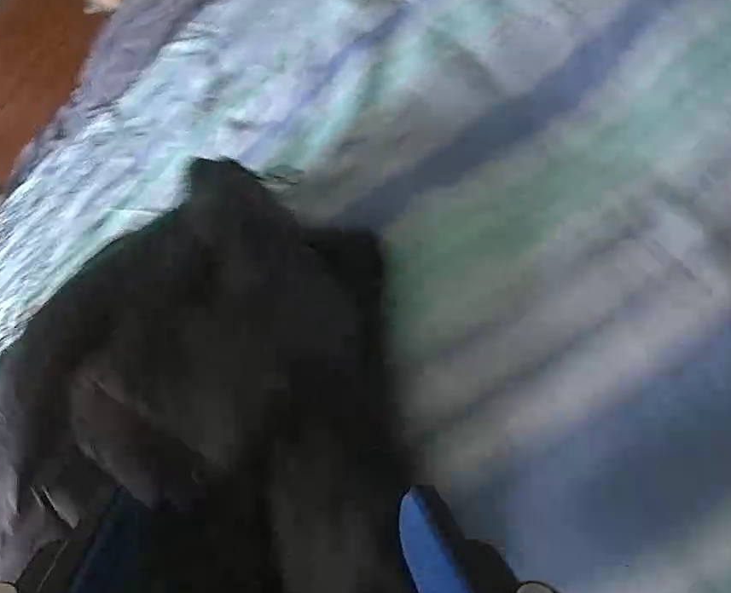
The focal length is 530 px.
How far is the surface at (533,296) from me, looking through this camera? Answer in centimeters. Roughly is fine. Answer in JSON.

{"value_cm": 20}

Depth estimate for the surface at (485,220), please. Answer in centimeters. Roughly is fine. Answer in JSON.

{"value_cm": 24}

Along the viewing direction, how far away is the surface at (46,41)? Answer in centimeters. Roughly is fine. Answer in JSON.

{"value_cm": 143}

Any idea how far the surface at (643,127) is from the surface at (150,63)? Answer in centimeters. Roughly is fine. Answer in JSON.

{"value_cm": 135}

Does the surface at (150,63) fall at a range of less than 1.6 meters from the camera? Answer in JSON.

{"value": true}

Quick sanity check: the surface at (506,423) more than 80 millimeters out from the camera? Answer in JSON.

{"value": true}

